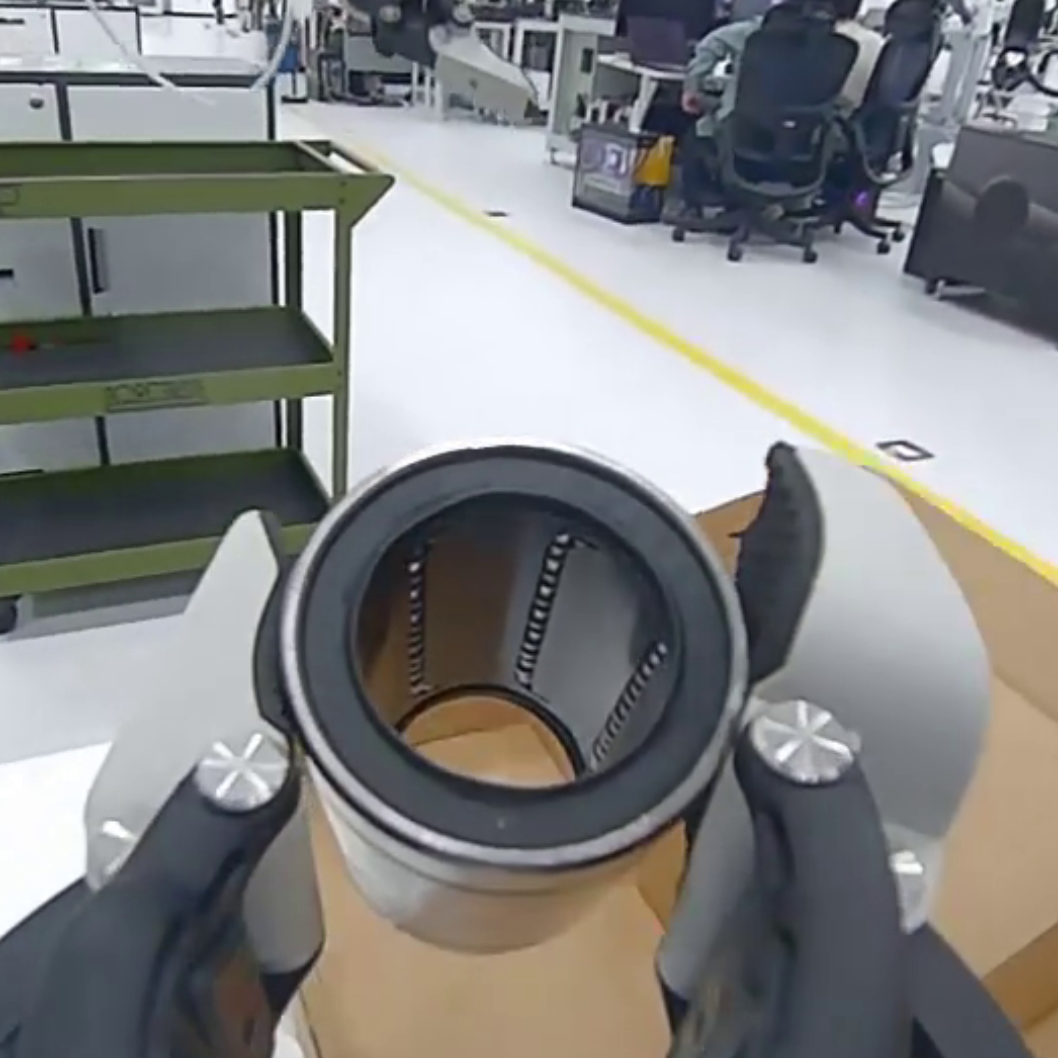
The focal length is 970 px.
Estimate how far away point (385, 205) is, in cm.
402.4
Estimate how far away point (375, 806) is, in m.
0.092
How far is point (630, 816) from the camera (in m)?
0.093
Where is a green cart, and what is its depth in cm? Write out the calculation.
Pixel: (134, 520)
Opposite edges: (141, 144), (141, 581)
Apparent span = 581 - 144 = 437 px
Real span ≈ 71.0 cm
Depth = focal length · real span / apparent span = 970 · 71.0 / 437 = 157.6 cm
